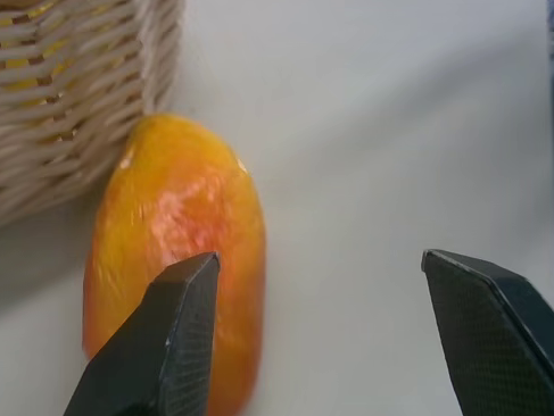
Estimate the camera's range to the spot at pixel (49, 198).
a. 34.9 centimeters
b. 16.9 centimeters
b.
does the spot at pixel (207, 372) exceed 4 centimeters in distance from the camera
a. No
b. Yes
b.
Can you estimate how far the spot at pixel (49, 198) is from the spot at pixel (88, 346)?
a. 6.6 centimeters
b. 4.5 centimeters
a.
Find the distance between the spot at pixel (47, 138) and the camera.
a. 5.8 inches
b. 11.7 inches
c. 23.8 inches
a.
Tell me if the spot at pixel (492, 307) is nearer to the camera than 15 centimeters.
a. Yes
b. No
a.
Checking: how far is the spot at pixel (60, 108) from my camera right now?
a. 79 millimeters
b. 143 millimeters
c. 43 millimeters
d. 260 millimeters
b.
